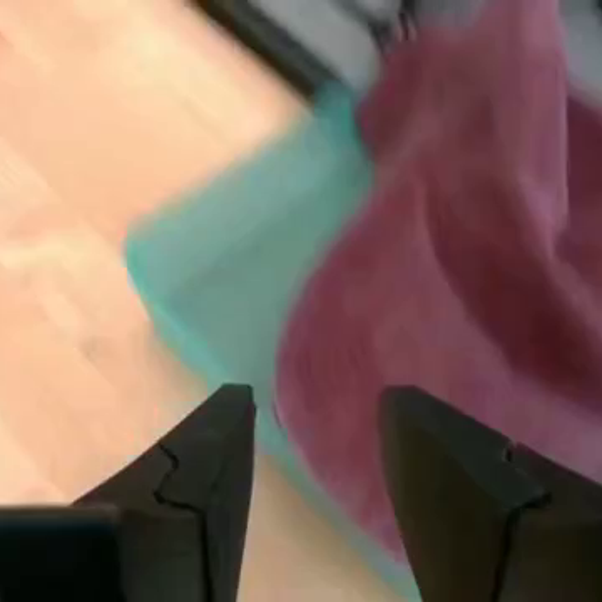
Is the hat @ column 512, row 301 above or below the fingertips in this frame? In the frame, the hat @ column 512, row 301 is above the fingertips.
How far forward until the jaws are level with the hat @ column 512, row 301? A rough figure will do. 5 inches more.
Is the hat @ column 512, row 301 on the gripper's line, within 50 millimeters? no
